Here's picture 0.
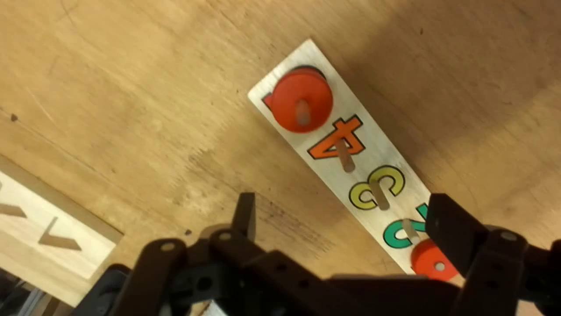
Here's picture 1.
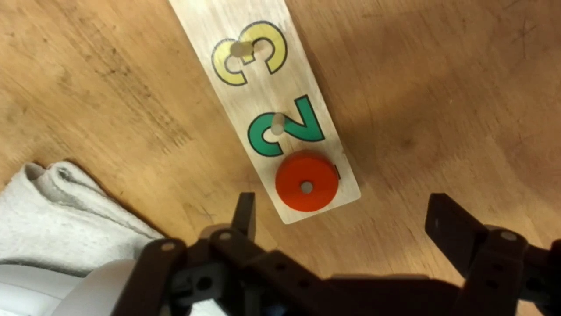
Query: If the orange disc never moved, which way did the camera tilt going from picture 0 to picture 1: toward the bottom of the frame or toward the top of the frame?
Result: toward the top of the frame
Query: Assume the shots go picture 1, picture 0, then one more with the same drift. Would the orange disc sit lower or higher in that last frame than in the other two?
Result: higher
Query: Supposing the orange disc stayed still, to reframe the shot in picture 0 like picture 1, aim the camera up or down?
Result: up
